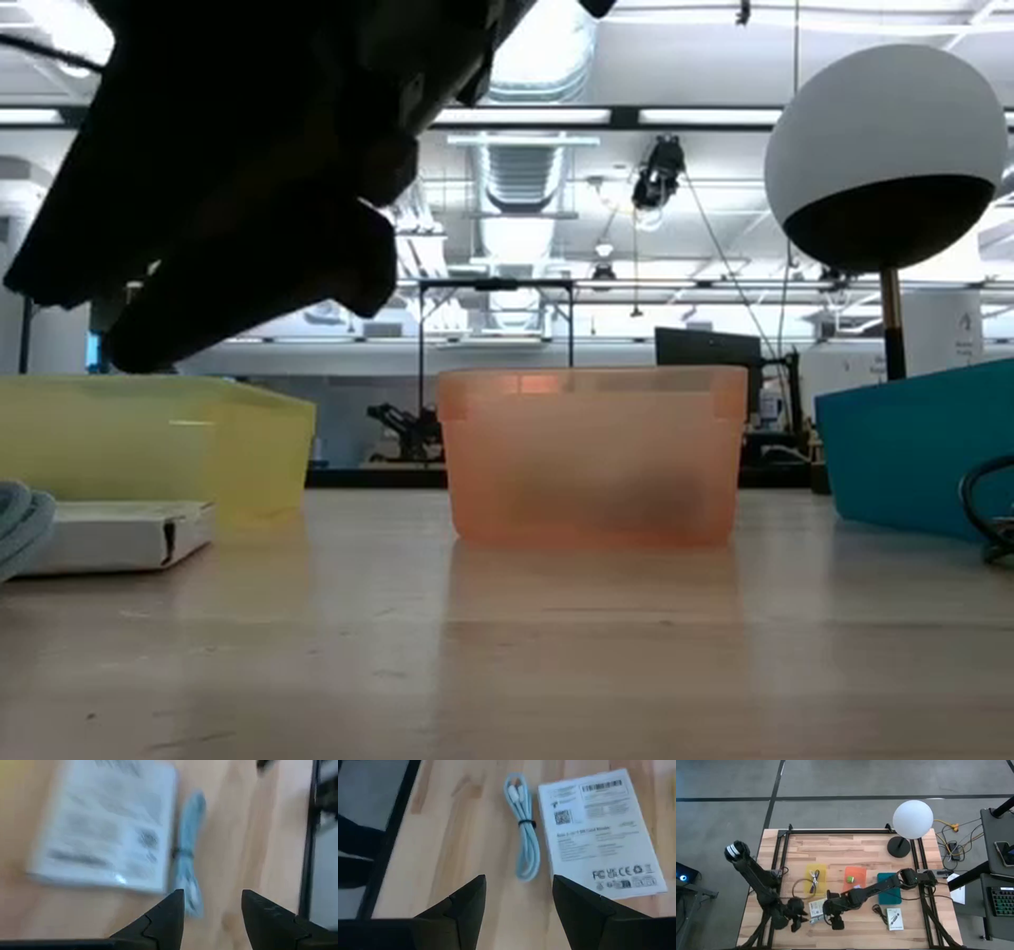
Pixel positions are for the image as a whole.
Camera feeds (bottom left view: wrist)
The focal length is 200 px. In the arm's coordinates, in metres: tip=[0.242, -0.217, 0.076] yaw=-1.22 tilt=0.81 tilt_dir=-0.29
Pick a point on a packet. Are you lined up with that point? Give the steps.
Packet: at (106, 817)
Going straight down, the gripper lands at: (164, 905)
Error right in the picture ≈ -0.052 m
Error up in the picture ≈ 0.061 m
Picture right, in the arm's axes = (cos(yaw), sin(yaw)) = (cos(-1.22), sin(-1.22)) = (0.344, -0.939)
Picture up, in the arm's axes = (-sin(yaw), cos(yaw)) = (0.939, 0.344)
Move = error right * picture right + error up * picture up = -0.052 * (0.344, -0.939) + 0.061 * (0.939, 0.344) = (0.039, 0.070) m
New position = tip + move = (0.242, -0.217) + (0.039, 0.070) = (0.281, -0.147) m
Distance to move = sqrt(0.039^2 + 0.070^2) = 0.080 m
Lined up (within 0.02 m)? 0.080 >= 0.02, so no
